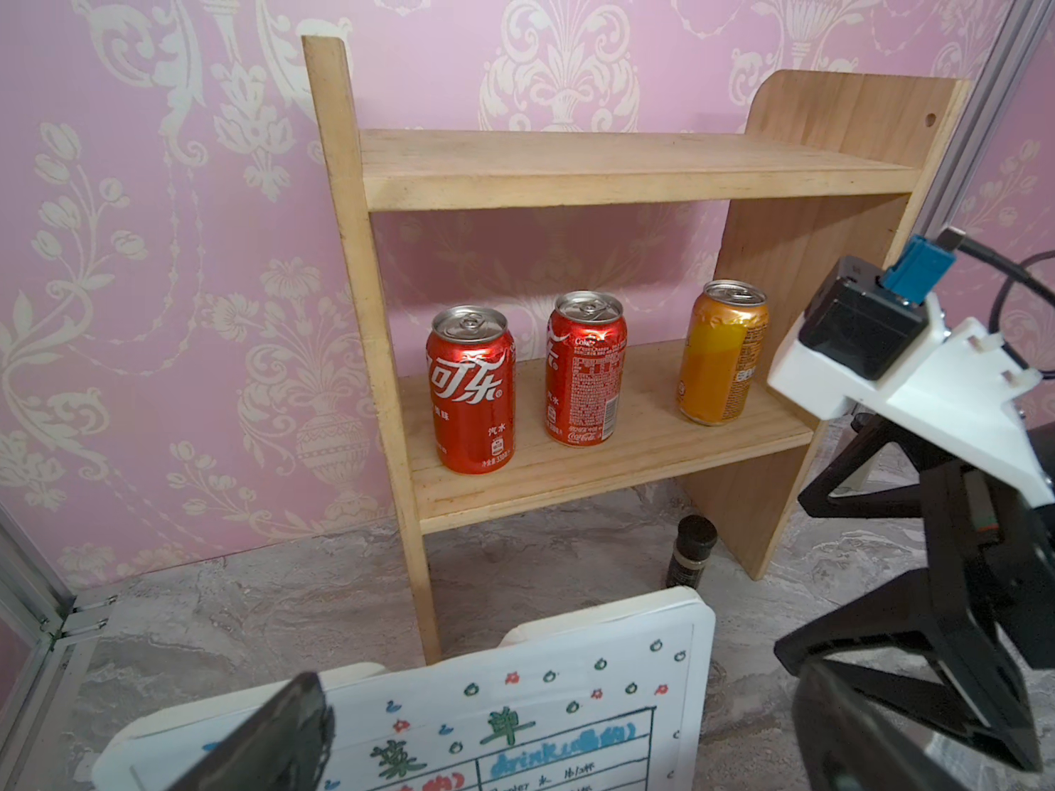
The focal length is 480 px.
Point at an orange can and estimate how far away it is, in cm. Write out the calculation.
Location: (731, 315)
Opposite edges: (686, 343), (756, 362)
Size in the image = √((756 − 686)² + (362 − 343)²) = 73 px
True size ≈ 6.2 cm
Distance = focal length × true size / size in the image = 480 × 6.2 / 73 = 40.8 cm
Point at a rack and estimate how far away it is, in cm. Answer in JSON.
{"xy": [825, 173], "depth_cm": 31.3}
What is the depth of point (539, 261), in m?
0.55
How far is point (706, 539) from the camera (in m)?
0.50
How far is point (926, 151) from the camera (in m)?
0.33
